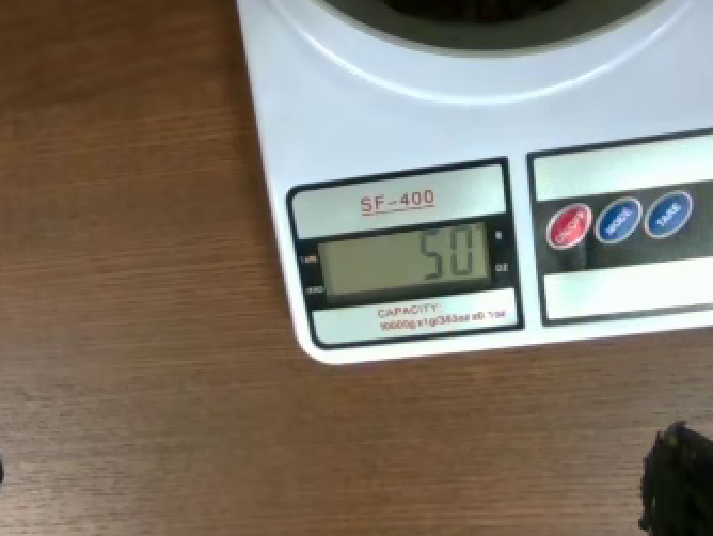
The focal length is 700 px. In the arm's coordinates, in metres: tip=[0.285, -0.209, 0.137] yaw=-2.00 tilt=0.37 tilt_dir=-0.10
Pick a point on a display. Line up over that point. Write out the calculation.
Display: at (425, 257)
Where the gripper would land: (380, 277)
Error right in the image ≈ 0.014 m
Error up in the image ≈ 0.008 m
Image right, in the arm's axes = (cos(yaw), sin(yaw)) = (cos(-2.00), sin(-2.00)) = (-0.416, -0.909)
Image up, in the arm's axes = (-sin(yaw), cos(yaw)) = (0.909, -0.416)
Move = error right * image right + error up * image up = 0.014 * (-0.416, -0.909) + 0.008 * (0.909, -0.416) = (0.001, -0.016) m
Goal = tip + move = (0.285, -0.209) + (0.001, -0.016) = (0.286, -0.225) m
Distance to move = sqrt(0.001^2 + (-0.016)^2) = 0.016 m
Lined up before moving (within 0.02 m)? 0.016 < 0.02, so yes
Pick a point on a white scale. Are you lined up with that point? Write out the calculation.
White scale: at (530, 201)
Where the gripper would land: (380, 277)
Error right in the image ≈ 0.045 m
Error up in the image ≈ 0.026 m
Image right, in the arm's axes = (cos(yaw), sin(yaw)) = (cos(-2.00), sin(-2.00)) = (-0.416, -0.909)
Image up, in the arm's axes = (-sin(yaw), cos(yaw)) = (0.909, -0.416)
Move = error right * image right + error up * image up = 0.045 * (-0.416, -0.909) + 0.026 * (0.909, -0.416) = (0.005, -0.052) m
Goal = tip + move = (0.285, -0.209) + (0.005, -0.052) = (0.290, -0.261) m
Distance to move = sqrt(0.005^2 + (-0.052)^2) = 0.052 m
Lined up (within 0.02 m)? 0.052 >= 0.02, so no
